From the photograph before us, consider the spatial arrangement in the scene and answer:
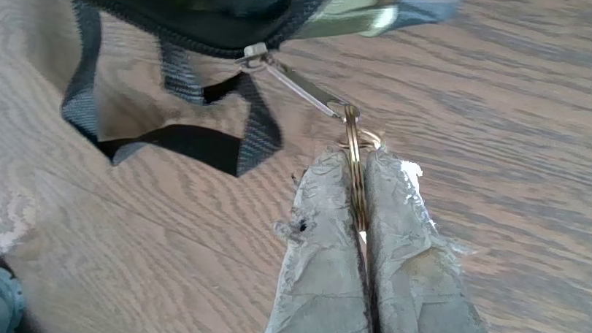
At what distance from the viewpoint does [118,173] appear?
410 mm

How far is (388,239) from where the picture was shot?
90 millimetres

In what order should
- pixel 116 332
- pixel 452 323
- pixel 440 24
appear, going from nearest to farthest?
pixel 452 323
pixel 440 24
pixel 116 332

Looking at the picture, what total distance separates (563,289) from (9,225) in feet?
1.768

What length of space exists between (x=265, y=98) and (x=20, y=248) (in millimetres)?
379

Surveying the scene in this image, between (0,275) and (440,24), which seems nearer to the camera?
(440,24)

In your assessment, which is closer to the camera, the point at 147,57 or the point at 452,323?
the point at 452,323

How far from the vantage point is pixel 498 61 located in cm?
23.9

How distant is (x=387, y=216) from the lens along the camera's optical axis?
0.096 m

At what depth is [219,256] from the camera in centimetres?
37.0

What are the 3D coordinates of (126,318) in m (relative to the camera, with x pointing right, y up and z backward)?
(-0.164, -0.147, -0.453)

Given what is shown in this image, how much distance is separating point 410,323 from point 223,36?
10.1cm

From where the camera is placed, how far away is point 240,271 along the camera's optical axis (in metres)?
0.362

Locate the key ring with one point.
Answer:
(355,150)

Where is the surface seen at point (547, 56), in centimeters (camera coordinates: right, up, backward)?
(12.3, 5.3, -22.6)

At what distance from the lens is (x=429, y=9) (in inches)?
9.00

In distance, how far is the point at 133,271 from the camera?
43.1 centimetres

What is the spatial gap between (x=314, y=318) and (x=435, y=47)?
211 mm
